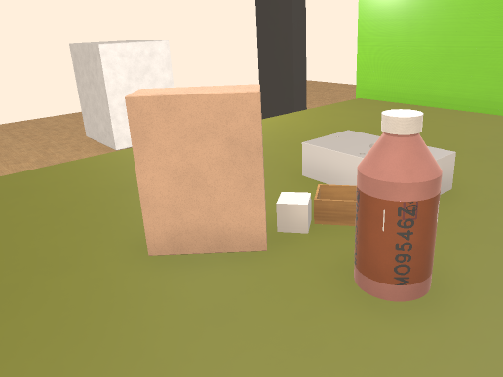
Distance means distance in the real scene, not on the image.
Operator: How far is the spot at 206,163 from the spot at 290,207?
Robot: 11 centimeters
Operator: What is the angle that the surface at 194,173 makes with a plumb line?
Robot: 0 deg
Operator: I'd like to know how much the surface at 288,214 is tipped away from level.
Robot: 90 deg
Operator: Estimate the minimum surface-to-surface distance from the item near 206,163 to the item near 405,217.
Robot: 9 centimeters
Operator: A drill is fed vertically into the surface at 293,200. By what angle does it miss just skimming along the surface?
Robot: 88 deg
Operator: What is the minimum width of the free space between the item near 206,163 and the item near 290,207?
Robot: 1 centimeter
